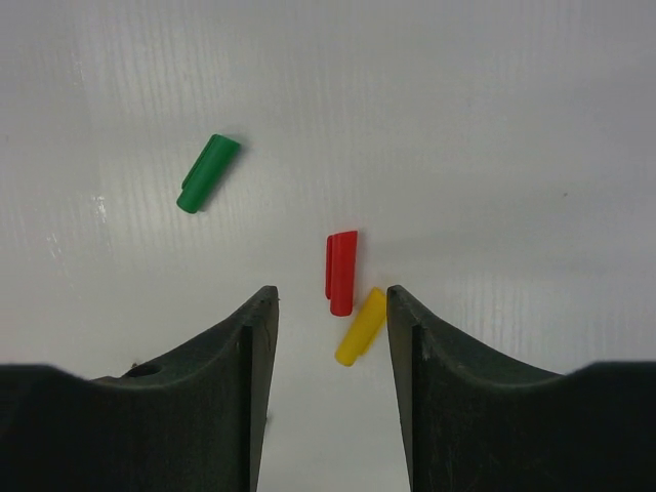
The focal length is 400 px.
Question: What's the minimum gripper opening that fits around the green cap @ [221, 149]? (Unit: millimetres) Tell me briefly.
Answer: The green cap @ [221, 149]: about 13 millimetres.

Question: Tell me how long the green cap @ [221, 149] is, end to end. (Unit: millimetres) Answer in a sentence.
Answer: I'd put the green cap @ [221, 149] at 40 millimetres.

Question: What is the true 3D distance from the green cap @ [221, 149] to the yellow cap @ [367, 323]? (Unit: millimetres) Tell me briefly.
Answer: Somewhere around 106 millimetres.

